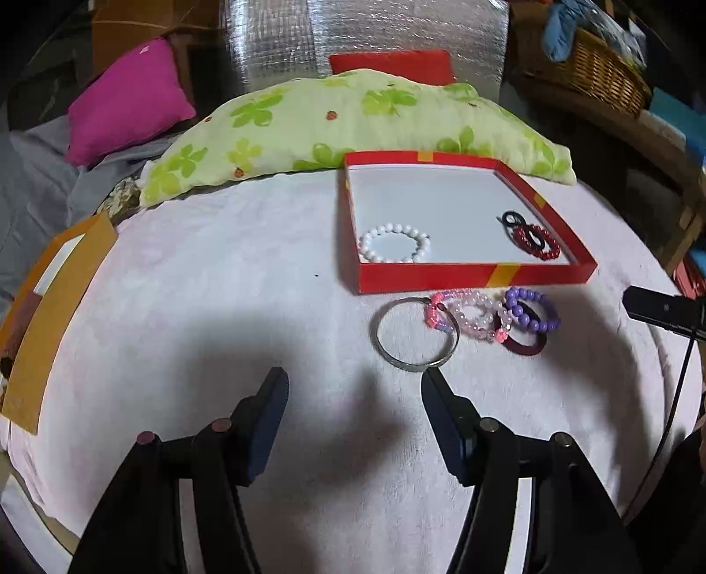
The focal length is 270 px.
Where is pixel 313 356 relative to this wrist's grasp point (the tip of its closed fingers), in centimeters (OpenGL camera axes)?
(-2.8, -0.3, -5.8)

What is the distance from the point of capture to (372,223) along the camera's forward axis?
0.283 metres

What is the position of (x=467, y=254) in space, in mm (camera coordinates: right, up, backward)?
(114, 49, -249)

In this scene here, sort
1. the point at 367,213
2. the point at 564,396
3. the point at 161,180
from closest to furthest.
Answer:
the point at 564,396 < the point at 367,213 < the point at 161,180

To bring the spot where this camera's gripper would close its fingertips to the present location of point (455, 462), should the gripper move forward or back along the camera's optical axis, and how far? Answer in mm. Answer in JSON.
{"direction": "back", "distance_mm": 58}

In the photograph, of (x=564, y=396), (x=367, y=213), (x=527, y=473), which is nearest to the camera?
(x=527, y=473)

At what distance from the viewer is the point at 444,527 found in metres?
0.113

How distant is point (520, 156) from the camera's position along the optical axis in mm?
390

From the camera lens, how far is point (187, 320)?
0.210m

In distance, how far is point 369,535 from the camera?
0.374 ft

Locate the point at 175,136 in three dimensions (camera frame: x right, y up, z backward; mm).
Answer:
(-459, 431, -488)

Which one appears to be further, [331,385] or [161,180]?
[161,180]

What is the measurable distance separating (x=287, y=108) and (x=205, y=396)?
0.435 m

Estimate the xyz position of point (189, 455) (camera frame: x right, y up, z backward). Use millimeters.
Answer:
(-52, -49, -65)

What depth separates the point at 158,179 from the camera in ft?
1.170

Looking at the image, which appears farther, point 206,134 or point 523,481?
point 206,134

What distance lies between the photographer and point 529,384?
165mm

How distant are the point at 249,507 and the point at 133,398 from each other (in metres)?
0.135

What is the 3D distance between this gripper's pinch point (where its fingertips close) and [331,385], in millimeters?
51

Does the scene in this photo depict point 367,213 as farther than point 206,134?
No

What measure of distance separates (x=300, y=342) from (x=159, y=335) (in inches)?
5.42

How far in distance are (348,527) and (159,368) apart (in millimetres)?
187

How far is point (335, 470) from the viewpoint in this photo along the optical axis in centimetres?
14.0

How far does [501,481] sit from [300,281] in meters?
0.213

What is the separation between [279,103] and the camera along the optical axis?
360 millimetres

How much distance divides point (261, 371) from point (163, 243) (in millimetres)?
255

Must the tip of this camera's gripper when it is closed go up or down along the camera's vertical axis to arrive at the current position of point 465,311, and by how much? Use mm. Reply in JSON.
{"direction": "up", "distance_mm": 28}
